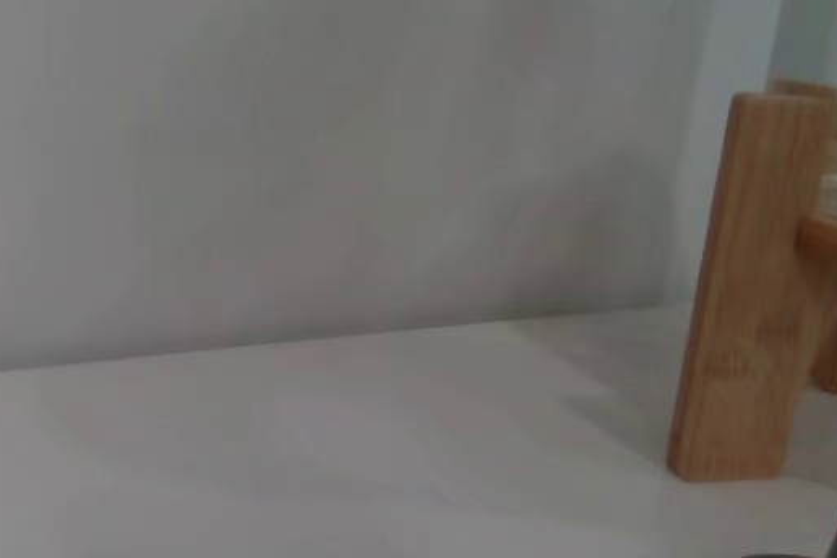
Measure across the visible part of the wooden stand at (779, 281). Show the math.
Physical size ≈ 14.3 cm
Edge pixels: (744, 478), (813, 95)
Size in pixels = √((813 − 744)² + (478 − 95)²) = 389 px
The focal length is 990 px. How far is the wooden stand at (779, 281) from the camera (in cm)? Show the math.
Depth = focal length × physical size / size in pixels = 990 × 14.3 / 389 = 36.4 cm
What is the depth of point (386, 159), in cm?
47.8
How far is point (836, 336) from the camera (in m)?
0.459
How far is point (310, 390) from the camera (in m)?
0.407
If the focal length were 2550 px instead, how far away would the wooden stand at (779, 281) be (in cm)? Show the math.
Depth = focal length × physical size / size in pixels = 2550 × 14.3 / 389 = 93.7 cm
